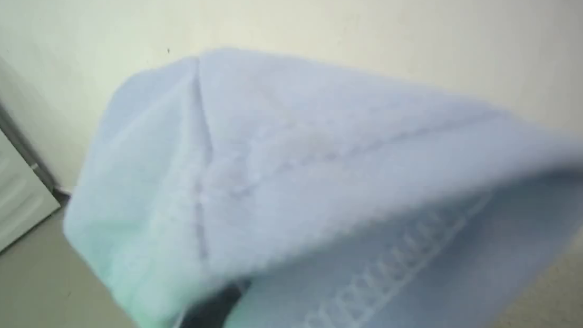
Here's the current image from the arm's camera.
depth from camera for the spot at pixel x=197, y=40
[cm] Roughly 42.0 cm.
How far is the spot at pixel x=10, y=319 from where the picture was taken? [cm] 66.4 cm, roughly.
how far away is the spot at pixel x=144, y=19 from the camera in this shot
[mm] 437 mm, roughly.
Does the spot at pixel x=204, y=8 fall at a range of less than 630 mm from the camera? Yes.
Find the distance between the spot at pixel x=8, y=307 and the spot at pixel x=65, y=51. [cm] Approximately 79.4 cm.
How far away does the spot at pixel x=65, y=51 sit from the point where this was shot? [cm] The depth is 58.0 cm.
